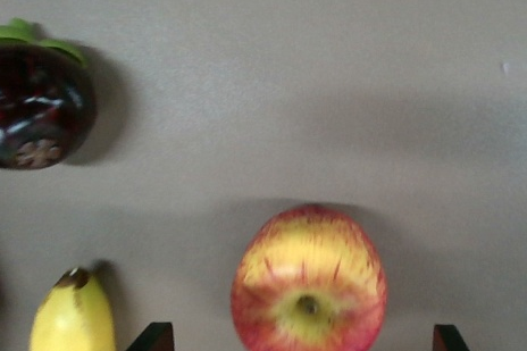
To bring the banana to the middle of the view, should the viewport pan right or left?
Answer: left
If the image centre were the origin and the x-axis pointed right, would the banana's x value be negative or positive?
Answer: negative
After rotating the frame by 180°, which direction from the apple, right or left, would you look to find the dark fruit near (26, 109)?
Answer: right
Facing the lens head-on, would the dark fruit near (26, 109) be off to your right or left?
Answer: right
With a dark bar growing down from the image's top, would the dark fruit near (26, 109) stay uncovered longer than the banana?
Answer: no
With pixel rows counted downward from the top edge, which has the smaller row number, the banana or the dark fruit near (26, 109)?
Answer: the dark fruit
